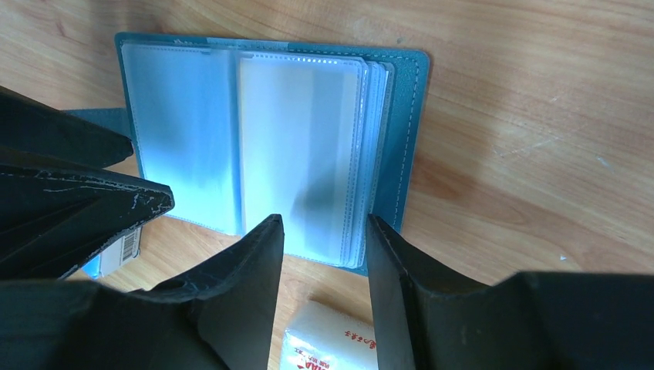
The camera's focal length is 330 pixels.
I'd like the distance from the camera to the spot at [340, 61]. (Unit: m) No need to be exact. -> Seen from the camera, the spot at [340, 61] lies at a depth of 0.13 m.
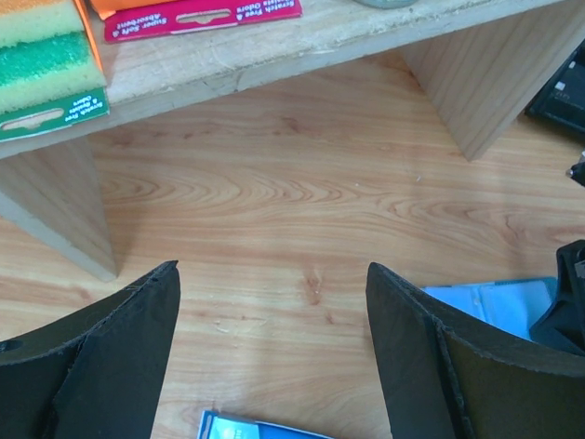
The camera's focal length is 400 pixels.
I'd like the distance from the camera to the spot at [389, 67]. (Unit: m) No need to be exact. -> Seen from the camera, the spot at [389, 67] lies at a depth of 0.48 m.
